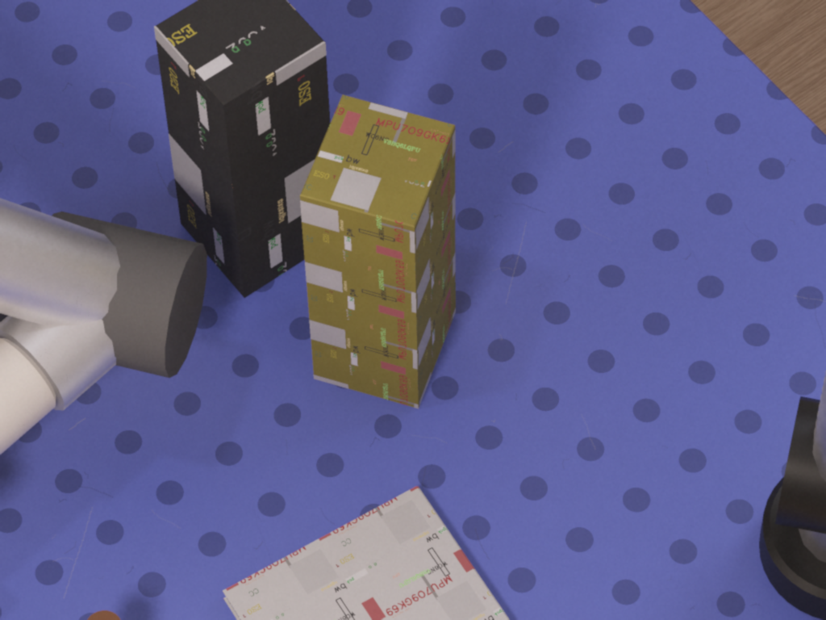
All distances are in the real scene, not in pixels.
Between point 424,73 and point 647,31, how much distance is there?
15.2cm

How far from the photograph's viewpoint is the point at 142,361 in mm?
1901

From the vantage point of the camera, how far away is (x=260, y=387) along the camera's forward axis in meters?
2.041

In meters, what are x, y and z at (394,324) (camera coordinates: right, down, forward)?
(-0.011, 0.009, 1.953)

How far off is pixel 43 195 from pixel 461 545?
0.370 metres

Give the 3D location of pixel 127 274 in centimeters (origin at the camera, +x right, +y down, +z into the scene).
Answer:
(-16.5, -2.1, 188.8)

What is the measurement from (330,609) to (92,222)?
0.270 m

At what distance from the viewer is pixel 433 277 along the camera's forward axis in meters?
1.956

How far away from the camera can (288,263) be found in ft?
6.819

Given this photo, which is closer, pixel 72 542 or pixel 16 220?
pixel 16 220

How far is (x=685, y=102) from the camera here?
2.149 metres

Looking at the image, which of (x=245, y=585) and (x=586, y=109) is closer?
(x=245, y=585)

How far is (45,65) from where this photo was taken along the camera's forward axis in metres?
2.171

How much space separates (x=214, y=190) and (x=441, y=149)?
7.22 inches

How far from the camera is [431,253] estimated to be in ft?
6.328

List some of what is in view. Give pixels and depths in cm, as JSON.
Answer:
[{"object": "box", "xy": [380, 249], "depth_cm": 188.5}]

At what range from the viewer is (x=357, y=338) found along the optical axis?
1982 millimetres

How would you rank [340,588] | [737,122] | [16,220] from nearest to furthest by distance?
[16,220]
[340,588]
[737,122]
